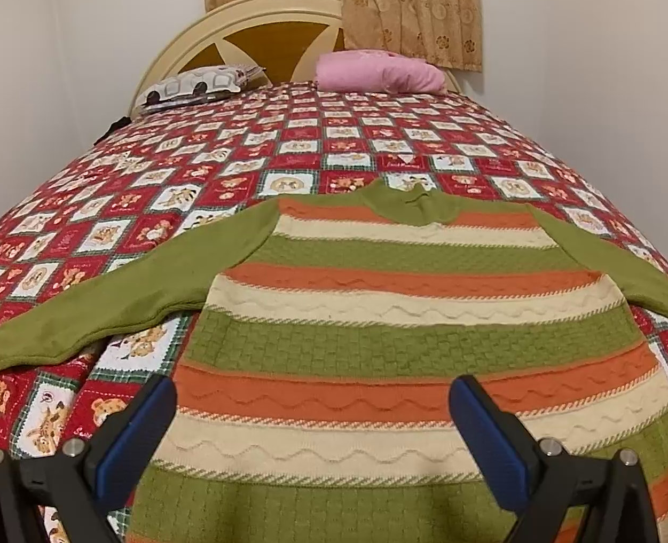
Camera distance of the spot at column 374, row 33?
Answer: 1.394 metres
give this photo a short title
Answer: striped sweater on a bed
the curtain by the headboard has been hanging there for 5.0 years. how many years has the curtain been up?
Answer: 5.0 years
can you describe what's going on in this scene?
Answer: a long-sleeved sweater with green, orange and cream stripes is laid out flat on a bed with a red and white patterned cover. two pillows sit up by a curved headboard, with a bit of curtain behind. two gripper fingers with dark blue pads reach in from the bottom of the view.
what is distance of the headboard located at column 261, row 22 to the camera
Answer: 1.338 metres
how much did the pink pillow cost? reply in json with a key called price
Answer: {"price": "can't tell from the photo"}
How much farther off is the spot at column 104, row 204 than the striped sweater located at column 394, row 358?
Answer: 0.247 metres
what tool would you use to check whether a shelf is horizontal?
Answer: a spirit level
How much distance separates the camera from the patterned pillow located at column 197, row 86?
Answer: 1.235 metres
